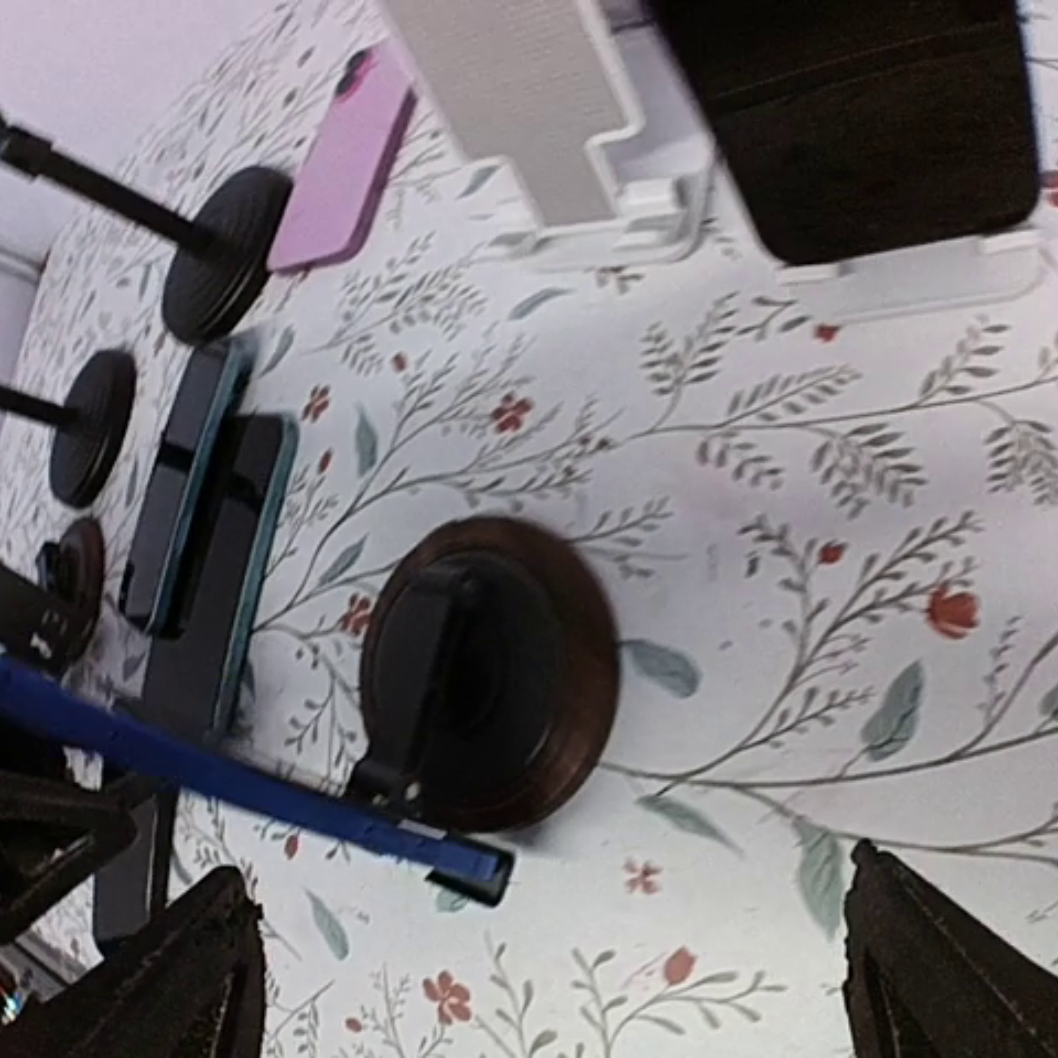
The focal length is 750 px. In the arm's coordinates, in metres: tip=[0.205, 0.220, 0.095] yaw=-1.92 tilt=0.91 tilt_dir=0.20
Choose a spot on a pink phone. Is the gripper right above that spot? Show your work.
Pink phone: at (342, 181)
Where the gripper would land: (757, 832)
Error right in the picture: about -0.161 m
Error up in the picture: about 0.272 m
Picture right, in the arm's axes = (cos(yaw), sin(yaw)) = (cos(-1.92), sin(-1.92)) = (-0.342, -0.940)
Picture up, in the arm's axes = (-sin(yaw), cos(yaw)) = (0.940, -0.342)
Move = error right * picture right + error up * picture up = -0.161 * (-0.342, -0.940) + 0.272 * (0.940, -0.342) = (0.311, 0.058) m
Target = tip + move = (0.205, 0.220) + (0.311, 0.058) = (0.516, 0.278) m
Length of the move = sqrt(0.311^2 + 0.058^2) = 0.316 m
Lined up (within 0.02 m)? 0.316 >= 0.02, so no
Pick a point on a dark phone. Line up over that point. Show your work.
Dark phone: at (219, 369)
Where the gripper would land: (757, 832)
Error right in the picture: about -0.227 m
Error up in the picture: about 0.190 m
Picture right, in the arm's axes = (cos(yaw), sin(yaw)) = (cos(-1.92), sin(-1.92)) = (-0.342, -0.940)
Picture up, in the arm's axes = (-sin(yaw), cos(yaw)) = (0.940, -0.342)
Move = error right * picture right + error up * picture up = -0.227 * (-0.342, -0.940) + 0.190 * (0.940, -0.342) = (0.256, 0.148) m
Target = tip + move = (0.205, 0.220) + (0.256, 0.148) = (0.461, 0.368) m
Length of the move = sqrt(0.256^2 + 0.148^2) = 0.296 m
Lined up before moving (within 0.02 m)? 0.296 >= 0.02, so no
